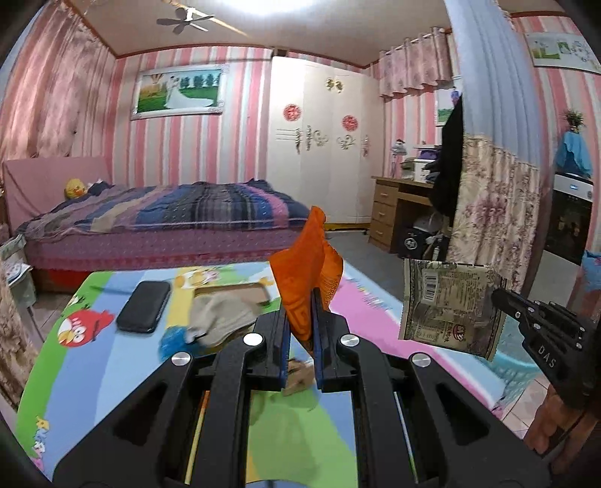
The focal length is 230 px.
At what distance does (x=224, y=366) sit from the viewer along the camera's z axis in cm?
6.2

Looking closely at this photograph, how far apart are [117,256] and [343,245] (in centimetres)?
198.7

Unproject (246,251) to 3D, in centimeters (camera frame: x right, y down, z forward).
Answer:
(-28.0, 6.5, 119.3)

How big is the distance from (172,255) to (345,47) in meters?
3.362

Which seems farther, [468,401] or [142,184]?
[142,184]

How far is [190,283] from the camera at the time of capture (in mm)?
454

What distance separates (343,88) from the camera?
2.440m

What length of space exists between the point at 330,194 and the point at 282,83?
1474mm

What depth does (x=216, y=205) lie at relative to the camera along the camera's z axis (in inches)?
46.25

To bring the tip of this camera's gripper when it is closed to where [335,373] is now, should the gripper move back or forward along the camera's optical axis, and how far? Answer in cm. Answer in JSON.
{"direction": "back", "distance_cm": 6.6}

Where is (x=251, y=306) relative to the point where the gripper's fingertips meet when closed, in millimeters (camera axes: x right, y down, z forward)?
(-70, 62, 190)

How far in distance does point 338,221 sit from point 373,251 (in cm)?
79.6

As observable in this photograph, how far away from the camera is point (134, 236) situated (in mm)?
979

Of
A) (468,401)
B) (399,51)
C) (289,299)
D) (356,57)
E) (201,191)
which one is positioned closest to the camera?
(468,401)

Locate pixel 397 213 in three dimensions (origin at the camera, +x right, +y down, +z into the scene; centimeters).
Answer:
(92.3, -24.9, 206.3)

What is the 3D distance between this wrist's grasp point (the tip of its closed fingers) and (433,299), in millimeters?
164

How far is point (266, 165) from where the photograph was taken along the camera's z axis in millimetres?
2442

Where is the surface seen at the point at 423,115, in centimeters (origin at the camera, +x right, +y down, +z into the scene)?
(140.5, -141.6, 212.2)

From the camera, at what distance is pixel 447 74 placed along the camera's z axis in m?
1.588

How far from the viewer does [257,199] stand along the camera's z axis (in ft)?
4.523

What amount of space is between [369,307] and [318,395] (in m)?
0.223

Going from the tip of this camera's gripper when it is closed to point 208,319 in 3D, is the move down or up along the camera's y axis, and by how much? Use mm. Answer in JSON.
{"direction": "down", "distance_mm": 63}

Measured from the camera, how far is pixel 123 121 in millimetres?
2136

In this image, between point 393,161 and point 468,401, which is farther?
point 393,161

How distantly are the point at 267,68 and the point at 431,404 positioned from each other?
3.546 metres

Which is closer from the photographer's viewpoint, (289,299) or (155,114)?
(289,299)

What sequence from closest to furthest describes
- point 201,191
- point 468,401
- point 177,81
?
1. point 468,401
2. point 201,191
3. point 177,81
